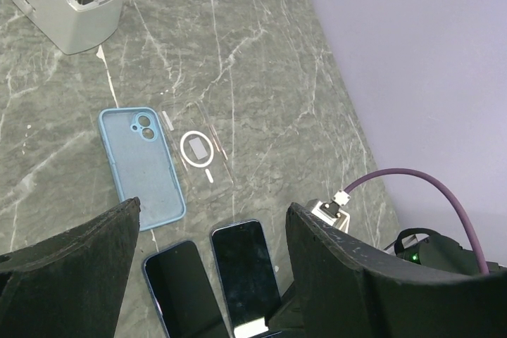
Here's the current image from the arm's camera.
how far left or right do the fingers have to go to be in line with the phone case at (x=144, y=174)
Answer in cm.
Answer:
9.5 cm to the left.
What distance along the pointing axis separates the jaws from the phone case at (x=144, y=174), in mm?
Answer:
Approximately 151 mm.
